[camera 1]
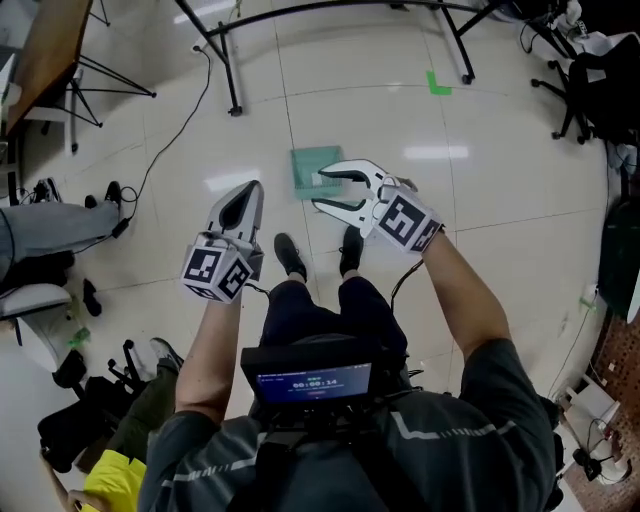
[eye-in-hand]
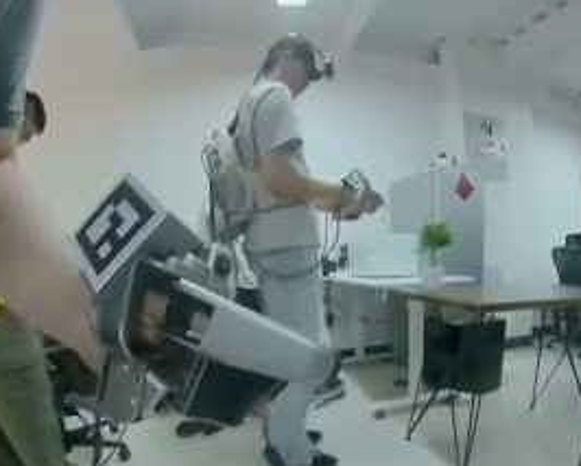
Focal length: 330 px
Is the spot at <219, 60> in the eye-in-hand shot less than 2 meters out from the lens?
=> No.
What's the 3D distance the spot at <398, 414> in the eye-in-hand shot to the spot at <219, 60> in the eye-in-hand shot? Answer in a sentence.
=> A string stretched from the spot at <398, 414> in the eye-in-hand shot to the spot at <219, 60> in the eye-in-hand shot would measure 4.66 meters.
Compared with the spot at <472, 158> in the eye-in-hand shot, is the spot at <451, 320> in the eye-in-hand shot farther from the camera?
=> No.
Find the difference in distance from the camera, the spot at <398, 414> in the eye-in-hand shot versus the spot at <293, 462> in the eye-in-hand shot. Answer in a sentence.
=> The depth of the spot at <398, 414> in the eye-in-hand shot minus the depth of the spot at <293, 462> in the eye-in-hand shot comes out to 0.66 meters.
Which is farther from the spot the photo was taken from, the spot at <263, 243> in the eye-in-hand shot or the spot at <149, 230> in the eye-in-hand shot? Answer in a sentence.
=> From the camera's viewpoint, the farther of the spot at <263, 243> in the eye-in-hand shot and the spot at <149, 230> in the eye-in-hand shot is the spot at <263, 243> in the eye-in-hand shot.
